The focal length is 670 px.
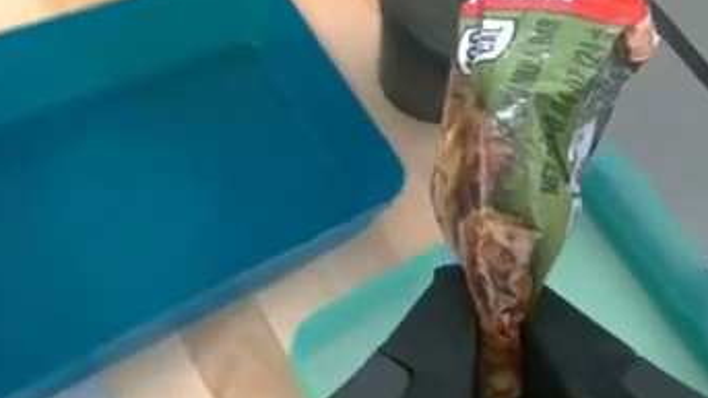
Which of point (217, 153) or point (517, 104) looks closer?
point (517, 104)

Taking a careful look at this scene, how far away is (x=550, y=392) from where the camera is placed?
0.070 meters

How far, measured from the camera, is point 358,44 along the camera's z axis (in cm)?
51.0

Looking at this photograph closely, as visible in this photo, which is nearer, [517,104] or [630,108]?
[517,104]

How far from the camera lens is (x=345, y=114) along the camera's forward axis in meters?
0.442

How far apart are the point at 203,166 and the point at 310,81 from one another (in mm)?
90

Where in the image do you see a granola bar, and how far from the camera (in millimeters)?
(525, 137), 81 millimeters

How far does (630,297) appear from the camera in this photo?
0.458 metres

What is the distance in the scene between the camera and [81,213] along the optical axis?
1.345 feet

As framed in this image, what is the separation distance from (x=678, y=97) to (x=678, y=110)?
0.040 metres

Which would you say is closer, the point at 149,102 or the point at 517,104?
the point at 517,104

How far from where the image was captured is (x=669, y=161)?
5.302 feet

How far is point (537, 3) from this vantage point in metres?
0.086

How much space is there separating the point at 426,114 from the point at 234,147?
0.135 meters

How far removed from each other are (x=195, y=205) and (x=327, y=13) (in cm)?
19.2

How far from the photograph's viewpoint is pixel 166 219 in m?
0.414

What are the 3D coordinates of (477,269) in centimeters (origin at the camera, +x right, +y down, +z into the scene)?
(1.6, 0.9, 8.4)

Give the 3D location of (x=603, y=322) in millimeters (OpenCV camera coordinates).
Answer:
(173, 85, 447)
